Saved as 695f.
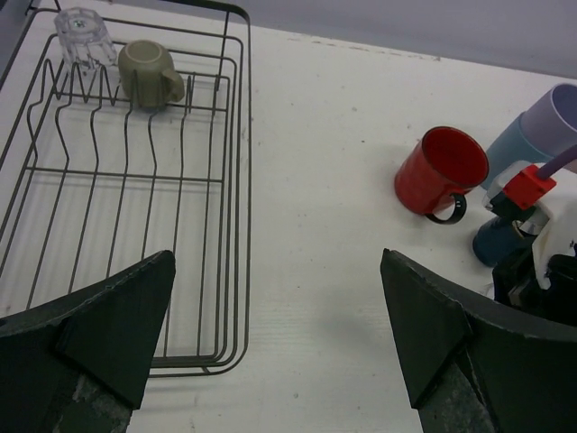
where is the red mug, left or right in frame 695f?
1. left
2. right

2.

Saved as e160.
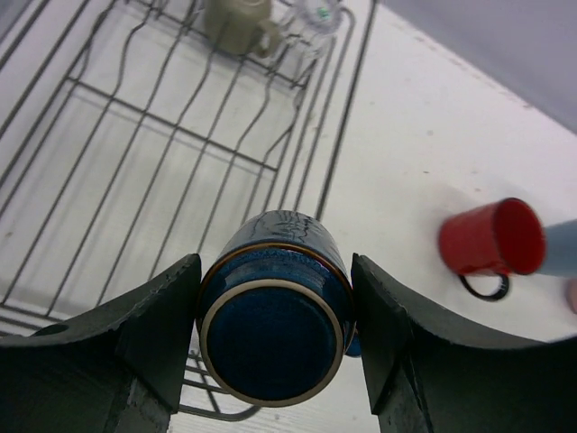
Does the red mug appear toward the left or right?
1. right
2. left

1.

